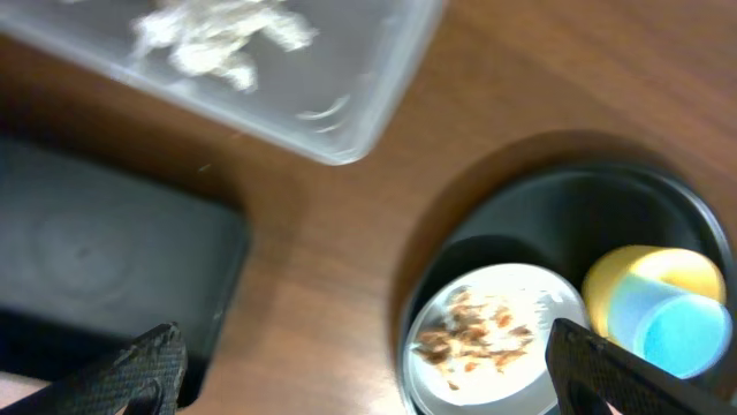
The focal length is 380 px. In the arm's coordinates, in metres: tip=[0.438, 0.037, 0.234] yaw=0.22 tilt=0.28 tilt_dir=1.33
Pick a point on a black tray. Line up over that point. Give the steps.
Black tray: at (123, 249)
Where the gripper would land: (333, 191)
Error right in the image: about -0.183 m
Error up in the image: about -0.050 m
Image right, in the arm's axes = (cos(yaw), sin(yaw)) = (cos(0.22), sin(0.22)) = (0.976, 0.218)
Image up, in the arm's axes = (-sin(yaw), cos(yaw)) = (-0.218, 0.976)
Move = error right * image right + error up * image up = -0.183 * (0.976, 0.218) + (-0.050) * (-0.218, 0.976) = (-0.168, -0.089) m
New position = tip + move = (0.438, 0.037) + (-0.168, -0.089) = (0.270, -0.052) m
Length of the move = sqrt((-0.168)^2 + (-0.089)^2) = 0.190 m
Lined up to begin with (within 0.02 m)? 0.190 >= 0.02, so no
